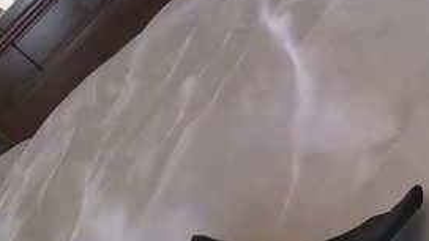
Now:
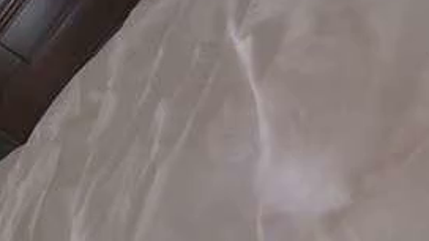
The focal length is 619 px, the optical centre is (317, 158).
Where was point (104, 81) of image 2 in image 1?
[124, 73]
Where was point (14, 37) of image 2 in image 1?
[31, 42]
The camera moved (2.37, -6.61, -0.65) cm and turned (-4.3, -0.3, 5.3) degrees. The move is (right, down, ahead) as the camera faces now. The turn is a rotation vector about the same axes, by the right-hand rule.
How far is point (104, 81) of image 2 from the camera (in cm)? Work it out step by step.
Match in image 1: (124, 73)
Lens distortion: small
With the camera's turn undone = (124, 73) rotated by (4.3, 0.3, -5.3) degrees = (116, 44)
Disparity in y = 44 - 81 = -37 px
Pixels from centre = 44 - 158 = -114 px
Depth = (focal length * move down - pixels from centre * move ahead) / disparity = (619 * (-6.61) - (-114) * (-0.65)) / (-37) = (-4091.59 - 74.1) / (-37) = -4165.69 / (-37) = 112.6 cm
